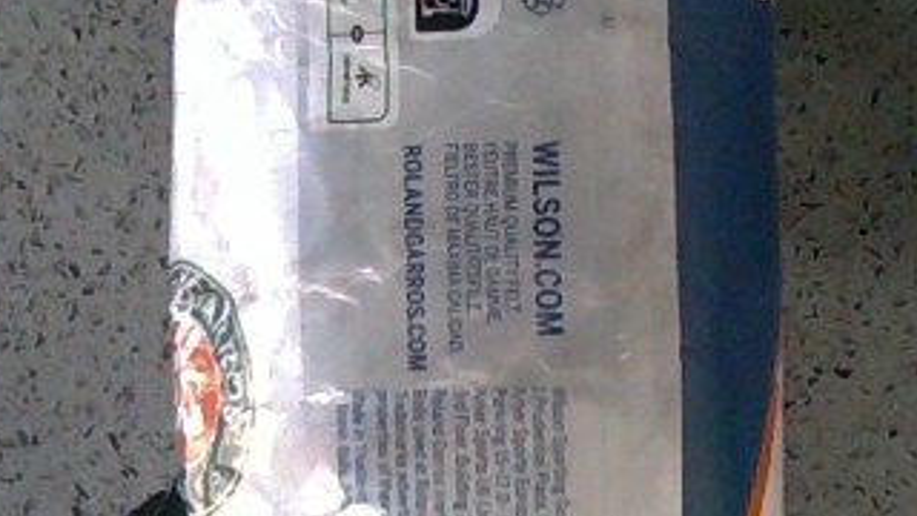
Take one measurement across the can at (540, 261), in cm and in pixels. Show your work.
True size ≈ 6.9 cm
Edges: (172, 268), (777, 258)
Apparent size = √((777 - 172)² + (268 - 258)²) = 605 px
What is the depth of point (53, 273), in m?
0.203
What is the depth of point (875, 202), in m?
0.178
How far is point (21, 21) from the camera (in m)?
0.203
